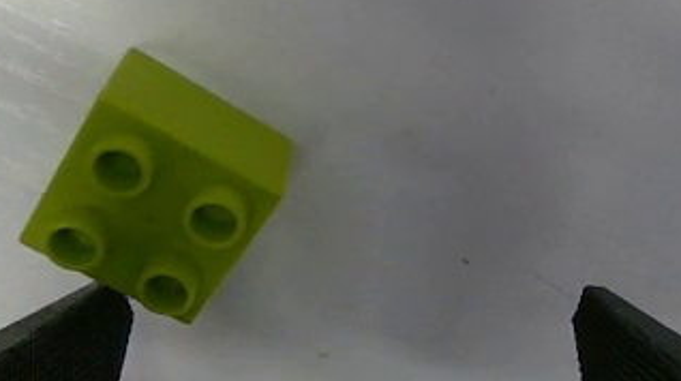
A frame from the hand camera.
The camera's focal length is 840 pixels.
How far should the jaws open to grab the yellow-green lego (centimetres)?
The estimated width of the yellow-green lego is 3.0 centimeters.

